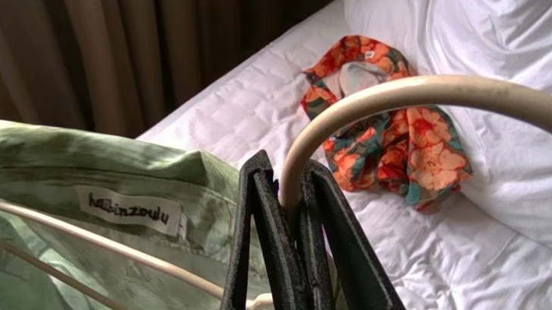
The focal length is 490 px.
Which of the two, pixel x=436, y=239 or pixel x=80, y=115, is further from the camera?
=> pixel x=80, y=115
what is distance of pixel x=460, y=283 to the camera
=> 81.4 cm
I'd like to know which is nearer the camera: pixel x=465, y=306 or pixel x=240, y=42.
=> pixel x=465, y=306
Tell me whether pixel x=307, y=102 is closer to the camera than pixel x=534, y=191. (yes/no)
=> no
